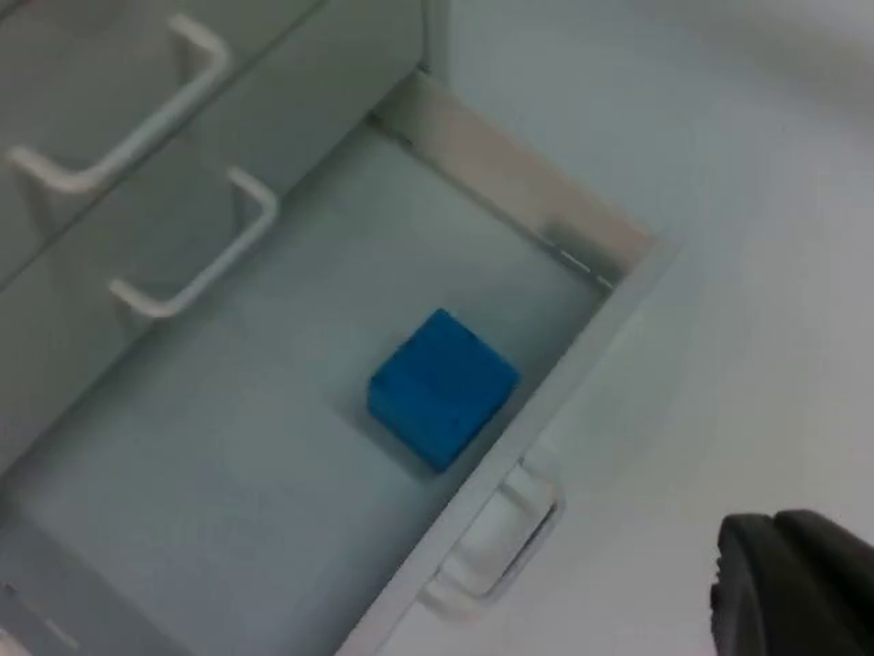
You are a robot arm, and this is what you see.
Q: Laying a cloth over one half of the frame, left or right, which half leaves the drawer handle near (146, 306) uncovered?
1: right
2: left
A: 1
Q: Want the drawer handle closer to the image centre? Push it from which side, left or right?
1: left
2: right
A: 1
